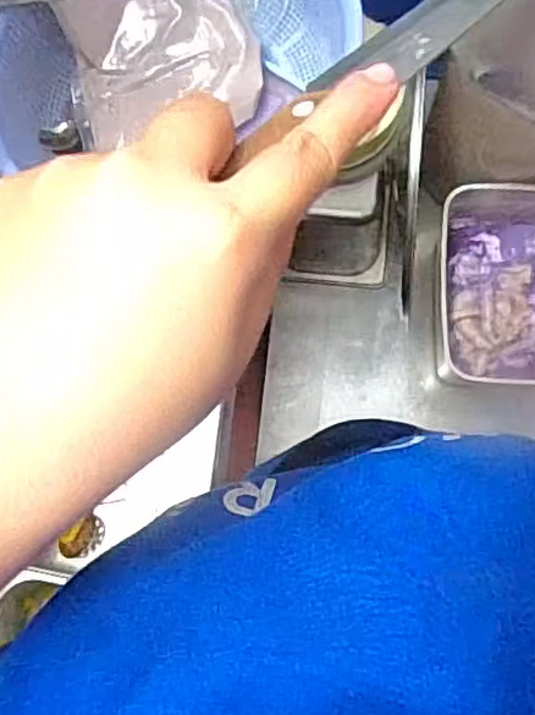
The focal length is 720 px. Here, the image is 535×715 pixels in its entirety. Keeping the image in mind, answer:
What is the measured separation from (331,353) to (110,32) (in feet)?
1.66

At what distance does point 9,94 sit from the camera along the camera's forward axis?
0.61 metres

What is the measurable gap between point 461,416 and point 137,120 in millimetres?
588

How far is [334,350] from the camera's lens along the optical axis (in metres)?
0.99

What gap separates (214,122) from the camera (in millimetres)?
198

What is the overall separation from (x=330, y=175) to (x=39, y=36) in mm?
531

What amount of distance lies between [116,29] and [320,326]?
1.584ft

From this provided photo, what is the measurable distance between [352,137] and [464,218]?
0.86 meters

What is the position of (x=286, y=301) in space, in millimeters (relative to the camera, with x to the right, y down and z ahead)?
(25, -76, 1001)

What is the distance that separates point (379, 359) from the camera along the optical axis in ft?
3.25

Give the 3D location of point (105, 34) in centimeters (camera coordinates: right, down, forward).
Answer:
(-14.2, -28.0, 63.7)

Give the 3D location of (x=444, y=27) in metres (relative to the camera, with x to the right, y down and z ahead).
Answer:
(0.055, -0.103, 0.234)

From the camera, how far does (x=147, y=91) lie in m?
0.66

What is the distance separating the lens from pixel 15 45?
614mm

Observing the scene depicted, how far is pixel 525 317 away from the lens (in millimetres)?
973

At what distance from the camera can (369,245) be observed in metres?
1.00

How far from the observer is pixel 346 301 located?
1005 millimetres

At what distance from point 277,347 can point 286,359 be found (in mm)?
21
